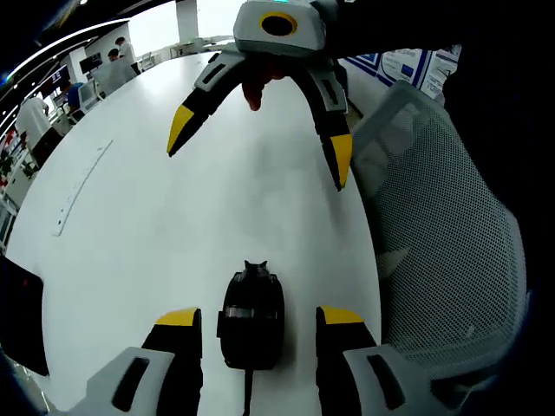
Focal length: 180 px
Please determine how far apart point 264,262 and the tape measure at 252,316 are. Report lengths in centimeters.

10.0 cm

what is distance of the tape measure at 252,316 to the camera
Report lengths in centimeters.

10.9 cm

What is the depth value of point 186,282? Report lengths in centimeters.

19.1 cm

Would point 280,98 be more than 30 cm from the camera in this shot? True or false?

true

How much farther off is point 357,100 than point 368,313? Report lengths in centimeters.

146.2 cm

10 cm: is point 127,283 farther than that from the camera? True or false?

true

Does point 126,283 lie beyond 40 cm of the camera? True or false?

false

